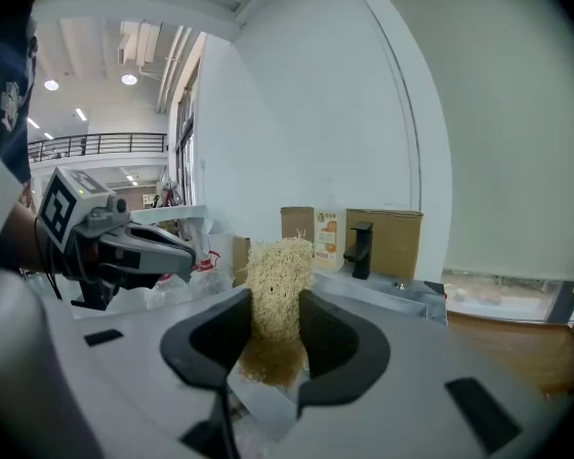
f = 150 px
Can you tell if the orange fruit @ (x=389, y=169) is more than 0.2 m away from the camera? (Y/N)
no orange fruit in view
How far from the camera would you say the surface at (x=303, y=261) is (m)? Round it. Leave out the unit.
0.1
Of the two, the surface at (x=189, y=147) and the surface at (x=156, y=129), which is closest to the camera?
surface at (x=189, y=147)
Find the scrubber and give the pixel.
(x=276, y=288)
